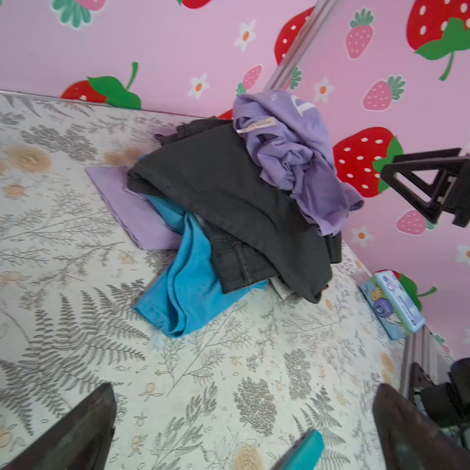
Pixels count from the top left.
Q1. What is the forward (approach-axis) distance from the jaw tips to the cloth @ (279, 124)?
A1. 340 mm.

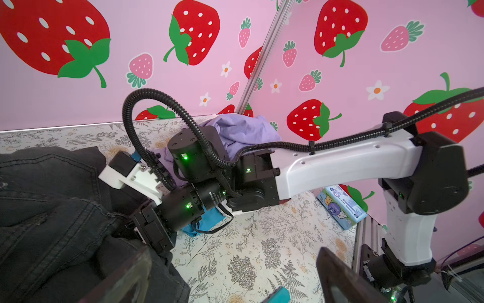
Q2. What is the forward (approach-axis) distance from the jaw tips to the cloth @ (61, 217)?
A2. 85 mm.

